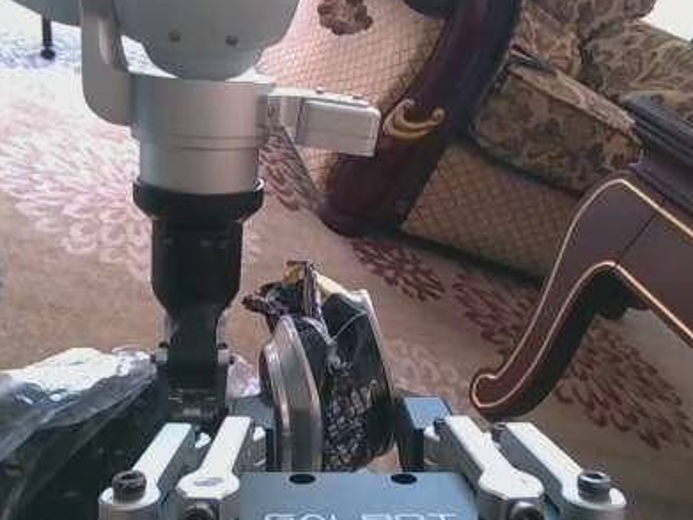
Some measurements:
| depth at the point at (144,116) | 12.8 inches |
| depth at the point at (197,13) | 11.7 inches |
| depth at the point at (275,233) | 50.7 inches |
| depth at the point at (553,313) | 40.5 inches |
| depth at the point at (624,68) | 73.7 inches |
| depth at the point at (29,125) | 45.8 inches |
